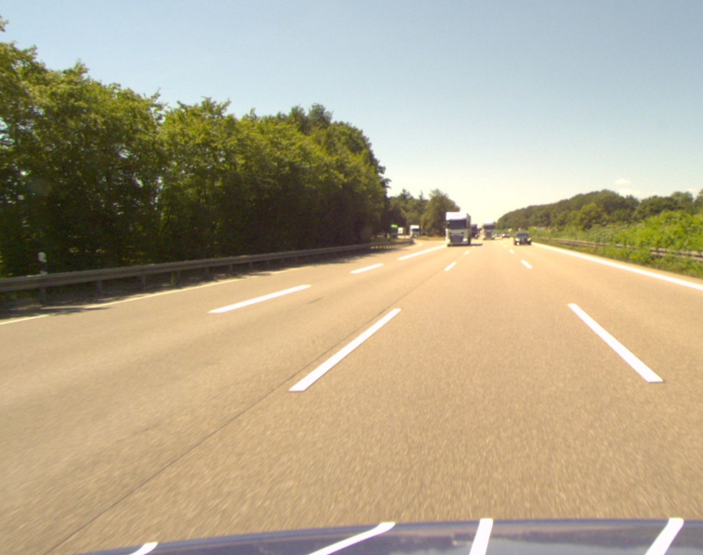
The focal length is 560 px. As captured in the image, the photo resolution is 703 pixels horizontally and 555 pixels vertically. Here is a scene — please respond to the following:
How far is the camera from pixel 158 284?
23.0 metres

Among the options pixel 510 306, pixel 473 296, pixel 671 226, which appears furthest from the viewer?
pixel 671 226

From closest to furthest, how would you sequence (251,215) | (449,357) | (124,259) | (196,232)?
(449,357) < (124,259) < (196,232) < (251,215)

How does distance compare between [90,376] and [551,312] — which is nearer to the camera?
[90,376]

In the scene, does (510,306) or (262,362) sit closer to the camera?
(262,362)

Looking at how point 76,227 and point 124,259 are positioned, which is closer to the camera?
point 76,227

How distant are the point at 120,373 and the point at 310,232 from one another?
118 ft

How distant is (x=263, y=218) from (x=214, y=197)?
19.5 ft

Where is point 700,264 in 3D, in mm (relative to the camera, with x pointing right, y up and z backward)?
(11156, 350, -15869)

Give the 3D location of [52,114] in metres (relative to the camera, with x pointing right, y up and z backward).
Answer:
(-7.76, 4.53, -17.47)

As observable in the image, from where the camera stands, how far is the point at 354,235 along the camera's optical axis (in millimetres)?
55425

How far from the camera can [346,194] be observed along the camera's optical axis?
49.3m

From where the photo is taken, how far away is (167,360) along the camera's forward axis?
875cm

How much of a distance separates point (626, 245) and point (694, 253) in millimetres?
9414

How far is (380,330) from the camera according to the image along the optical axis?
9.93m

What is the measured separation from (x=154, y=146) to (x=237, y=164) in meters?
6.35

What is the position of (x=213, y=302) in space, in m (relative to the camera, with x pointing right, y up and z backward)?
(-3.25, -0.60, -15.77)

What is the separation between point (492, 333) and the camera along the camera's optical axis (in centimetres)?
894

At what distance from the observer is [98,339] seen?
11.1 meters

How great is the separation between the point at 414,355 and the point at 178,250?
20.8m

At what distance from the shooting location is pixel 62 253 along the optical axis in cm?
2149

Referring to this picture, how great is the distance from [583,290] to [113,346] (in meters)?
10.4

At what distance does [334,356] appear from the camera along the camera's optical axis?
26.4 ft
